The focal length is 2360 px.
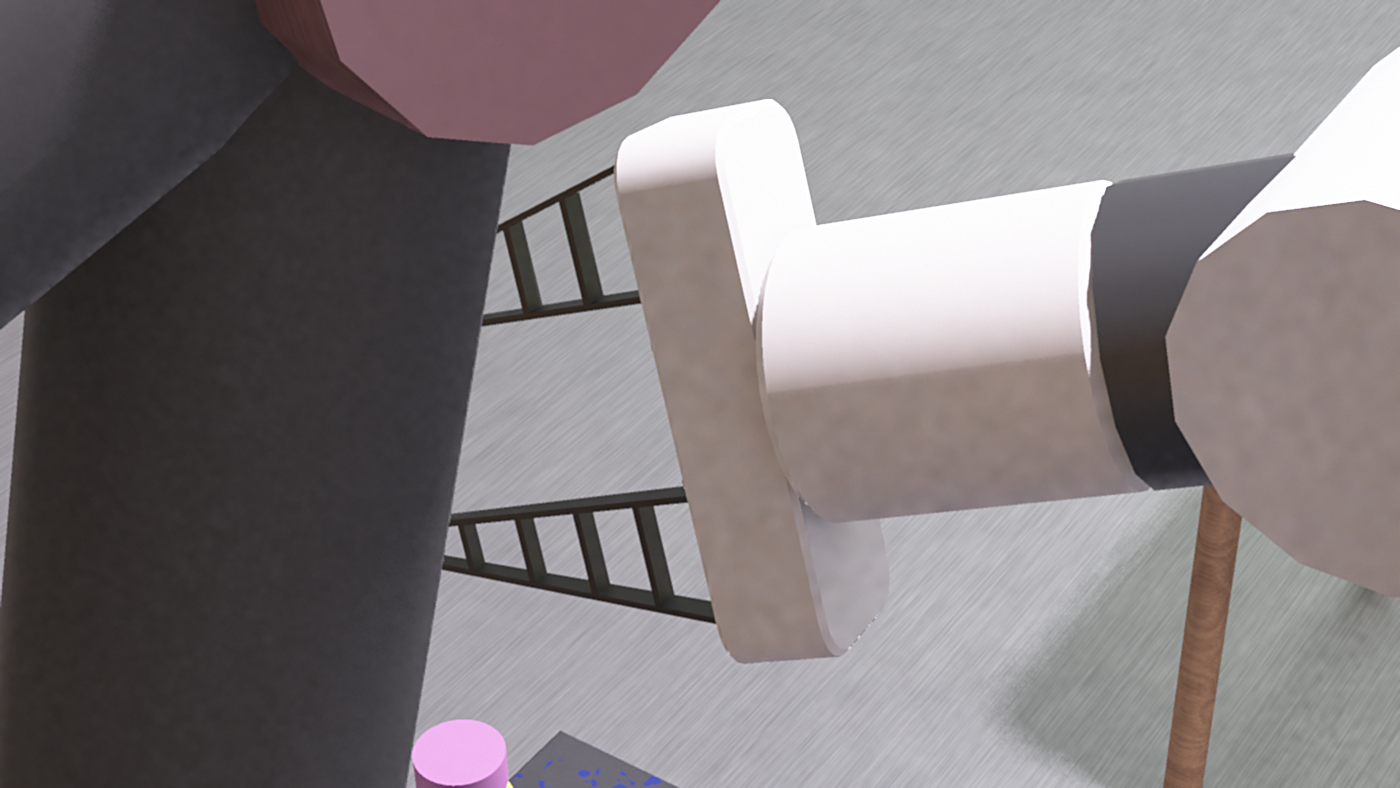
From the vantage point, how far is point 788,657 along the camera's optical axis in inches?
22.13

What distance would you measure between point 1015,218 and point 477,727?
0.324 meters

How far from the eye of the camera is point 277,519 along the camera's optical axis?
35.5cm

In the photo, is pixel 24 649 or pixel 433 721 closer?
pixel 24 649

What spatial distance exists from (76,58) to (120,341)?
63 mm

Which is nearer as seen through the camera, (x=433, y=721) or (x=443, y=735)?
(x=443, y=735)

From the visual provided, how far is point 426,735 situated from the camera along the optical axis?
0.767 m

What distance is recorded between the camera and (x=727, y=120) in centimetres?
53.7

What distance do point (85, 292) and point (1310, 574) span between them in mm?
1747

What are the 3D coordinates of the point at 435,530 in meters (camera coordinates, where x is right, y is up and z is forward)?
(-0.043, -0.022, 0.380)

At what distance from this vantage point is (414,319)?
0.352m

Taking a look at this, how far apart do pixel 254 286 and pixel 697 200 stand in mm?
206

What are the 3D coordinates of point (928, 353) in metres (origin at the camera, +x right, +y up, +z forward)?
(0.050, 0.009, 0.512)

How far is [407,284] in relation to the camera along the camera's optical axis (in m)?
0.349

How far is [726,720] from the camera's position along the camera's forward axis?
6.061ft

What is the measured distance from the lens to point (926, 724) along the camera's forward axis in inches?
72.43

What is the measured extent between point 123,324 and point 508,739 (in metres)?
1.518

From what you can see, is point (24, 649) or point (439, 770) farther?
point (439, 770)

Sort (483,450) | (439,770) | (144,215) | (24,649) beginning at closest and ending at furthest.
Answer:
(144,215) < (24,649) < (439,770) < (483,450)

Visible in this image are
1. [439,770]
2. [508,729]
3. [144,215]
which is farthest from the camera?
[508,729]

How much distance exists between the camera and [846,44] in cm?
277.9

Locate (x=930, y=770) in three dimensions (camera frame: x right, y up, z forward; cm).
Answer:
(17.5, -28.6, 179.9)

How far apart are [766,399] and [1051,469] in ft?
0.214
